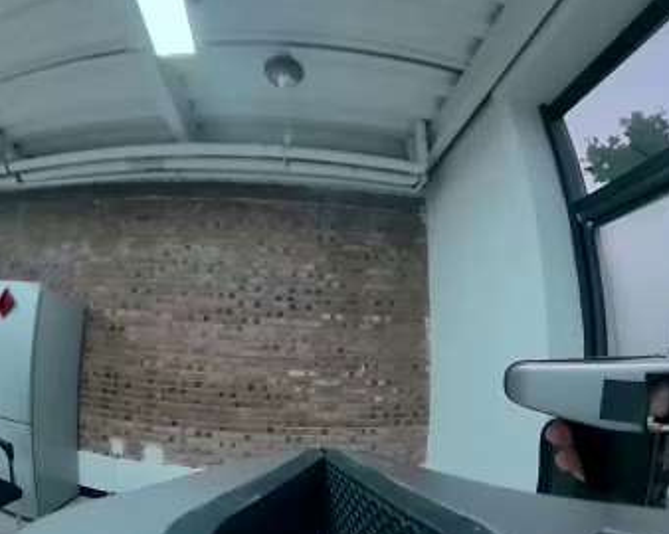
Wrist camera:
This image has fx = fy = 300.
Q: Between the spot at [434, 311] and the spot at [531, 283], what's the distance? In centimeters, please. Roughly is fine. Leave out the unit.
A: 95
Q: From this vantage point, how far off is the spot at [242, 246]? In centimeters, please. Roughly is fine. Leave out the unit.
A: 208
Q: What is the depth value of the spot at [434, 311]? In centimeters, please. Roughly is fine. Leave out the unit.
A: 211
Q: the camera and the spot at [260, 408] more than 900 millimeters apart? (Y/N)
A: Y.
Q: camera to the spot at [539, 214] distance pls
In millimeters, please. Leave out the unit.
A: 1220
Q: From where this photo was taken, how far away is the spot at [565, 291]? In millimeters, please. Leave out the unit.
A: 1136
